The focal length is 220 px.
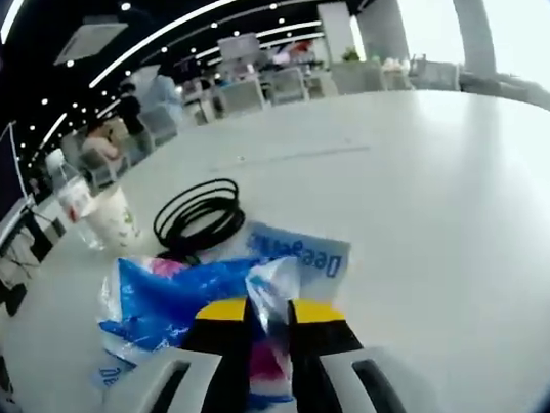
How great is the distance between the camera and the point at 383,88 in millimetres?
1355

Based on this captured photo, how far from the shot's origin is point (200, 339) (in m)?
0.067

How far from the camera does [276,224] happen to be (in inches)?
8.76

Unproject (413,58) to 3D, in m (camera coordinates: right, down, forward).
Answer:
(1.691, -1.768, 1.773)

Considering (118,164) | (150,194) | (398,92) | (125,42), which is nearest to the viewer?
(150,194)

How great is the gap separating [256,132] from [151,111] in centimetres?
210.3

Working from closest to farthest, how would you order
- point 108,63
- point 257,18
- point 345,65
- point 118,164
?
1. point 345,65
2. point 118,164
3. point 108,63
4. point 257,18

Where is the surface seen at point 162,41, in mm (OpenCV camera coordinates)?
(-2498, -3711, 3340)

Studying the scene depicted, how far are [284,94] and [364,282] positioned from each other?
2.907m

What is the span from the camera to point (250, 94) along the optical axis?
207.5cm

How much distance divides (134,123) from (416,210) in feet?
11.467

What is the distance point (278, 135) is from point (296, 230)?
1.070 ft

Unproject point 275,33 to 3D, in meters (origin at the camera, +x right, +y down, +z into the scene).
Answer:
(0.040, -4.589, 4.436)

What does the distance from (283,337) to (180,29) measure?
5.364 m

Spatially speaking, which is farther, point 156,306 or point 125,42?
point 125,42

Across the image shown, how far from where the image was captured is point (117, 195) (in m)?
0.212

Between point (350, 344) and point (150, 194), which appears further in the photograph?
point (150, 194)

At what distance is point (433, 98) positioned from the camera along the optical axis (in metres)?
0.556

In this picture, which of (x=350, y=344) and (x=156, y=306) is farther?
(x=156, y=306)

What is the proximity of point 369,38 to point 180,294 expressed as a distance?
5.811 m

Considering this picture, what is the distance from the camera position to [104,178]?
2021mm

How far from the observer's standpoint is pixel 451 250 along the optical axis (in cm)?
13.4

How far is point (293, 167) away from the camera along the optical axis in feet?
1.051
